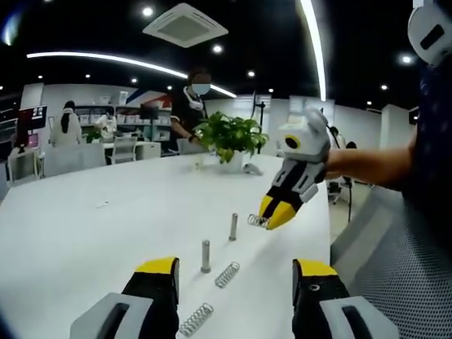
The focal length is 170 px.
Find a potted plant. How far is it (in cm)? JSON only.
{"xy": [237, 136], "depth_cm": 85.2}
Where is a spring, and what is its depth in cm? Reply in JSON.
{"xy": [202, 314], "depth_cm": 16.3}
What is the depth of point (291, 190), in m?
0.259
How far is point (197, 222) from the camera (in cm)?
39.7
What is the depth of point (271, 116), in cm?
507.2
